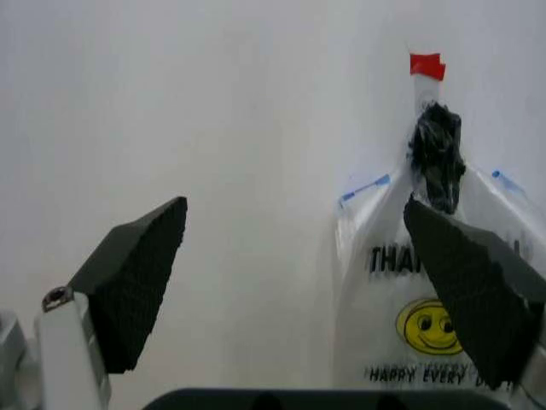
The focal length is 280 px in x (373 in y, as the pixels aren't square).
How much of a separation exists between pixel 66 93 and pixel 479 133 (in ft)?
2.196

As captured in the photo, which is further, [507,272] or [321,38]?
[321,38]

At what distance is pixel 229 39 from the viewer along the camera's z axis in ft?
1.423

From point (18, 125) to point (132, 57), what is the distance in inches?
7.57

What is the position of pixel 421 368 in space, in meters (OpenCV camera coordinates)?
(0.238, 0.194, 0.437)

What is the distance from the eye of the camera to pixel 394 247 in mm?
436

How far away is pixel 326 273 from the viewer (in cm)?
46.3

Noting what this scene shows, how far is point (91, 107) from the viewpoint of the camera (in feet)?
1.404

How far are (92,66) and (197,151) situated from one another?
187 millimetres

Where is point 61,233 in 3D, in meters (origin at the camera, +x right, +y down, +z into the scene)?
(-0.333, 0.033, 0.436)

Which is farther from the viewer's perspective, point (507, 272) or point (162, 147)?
point (162, 147)

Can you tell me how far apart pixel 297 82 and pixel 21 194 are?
1.487ft

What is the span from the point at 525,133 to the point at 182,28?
58.3 cm

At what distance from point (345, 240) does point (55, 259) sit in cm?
45.6

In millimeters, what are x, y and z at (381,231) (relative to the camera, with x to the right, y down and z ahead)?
(169, 29, 422)

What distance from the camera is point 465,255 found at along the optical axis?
0.088 m

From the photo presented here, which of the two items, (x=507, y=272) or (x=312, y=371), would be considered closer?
(x=507, y=272)

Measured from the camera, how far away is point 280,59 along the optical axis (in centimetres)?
44.0

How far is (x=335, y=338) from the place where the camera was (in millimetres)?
423

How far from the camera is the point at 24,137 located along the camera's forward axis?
425 millimetres

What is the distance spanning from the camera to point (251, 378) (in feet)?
1.527
